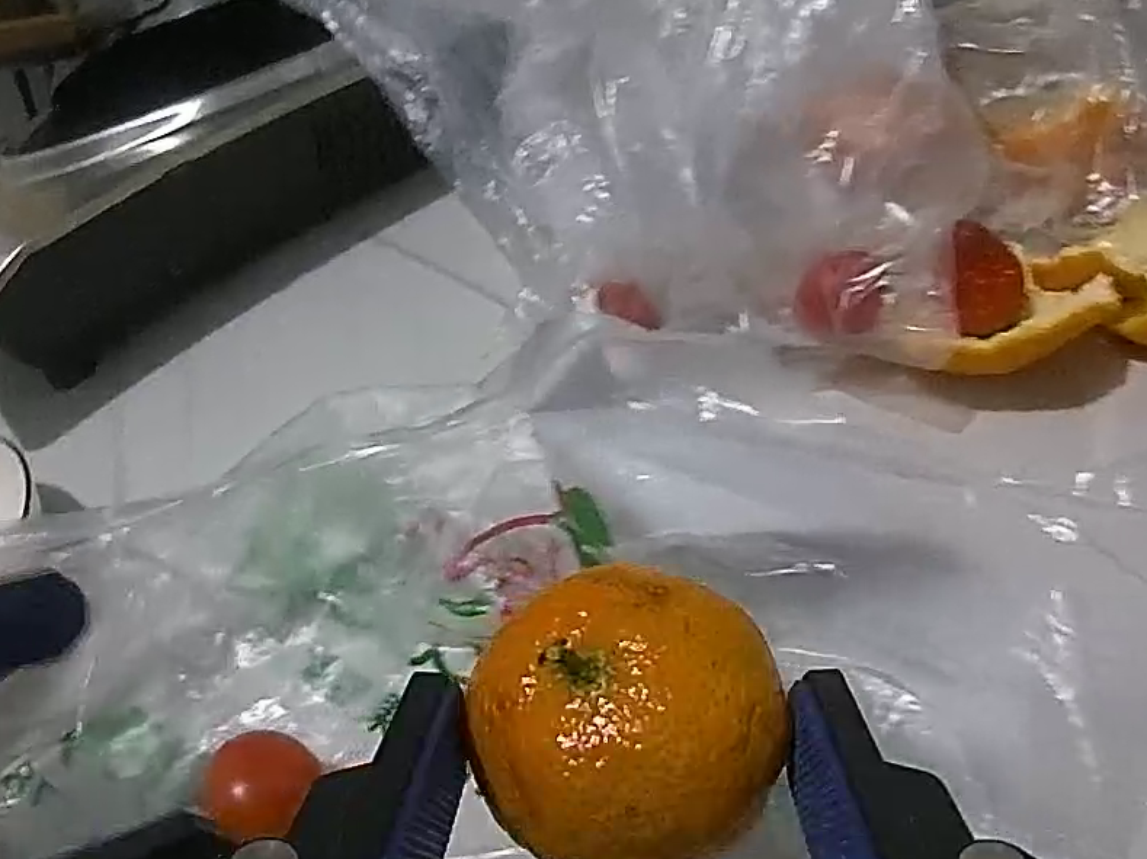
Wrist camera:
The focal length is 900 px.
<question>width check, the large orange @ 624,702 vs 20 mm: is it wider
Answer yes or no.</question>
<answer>yes</answer>
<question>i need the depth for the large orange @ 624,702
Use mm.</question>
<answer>Somewhere near 103 mm.</answer>
